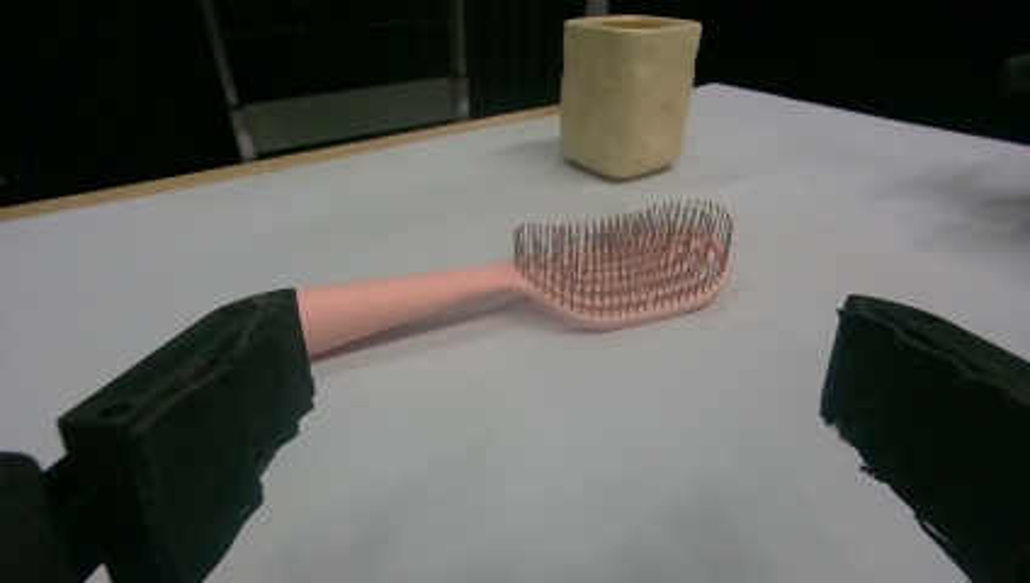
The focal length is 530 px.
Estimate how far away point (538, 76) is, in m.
2.303
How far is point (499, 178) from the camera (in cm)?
42.6
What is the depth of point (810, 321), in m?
0.262
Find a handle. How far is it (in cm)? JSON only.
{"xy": [348, 309], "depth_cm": 23.1}
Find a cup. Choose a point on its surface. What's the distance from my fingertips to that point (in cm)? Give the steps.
Where the fingertips would meet: at (560, 326), depth: about 11.4 cm
Cup: at (630, 54), depth: about 36.1 cm
Forward = object depth - fingertip depth = 36.1 - 11.4 = 24.7 cm
Right of the fingertips: about 6.9 cm
Down from the fingertips: about -17.1 cm
Total distance = sqrt(forward^2 + right^2 + down^2) = sqrt(24.7^2 + 6.9^2 + (-17.1)^2) = 30.8 cm
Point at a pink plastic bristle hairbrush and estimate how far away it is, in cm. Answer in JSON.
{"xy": [627, 270], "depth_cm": 27.6}
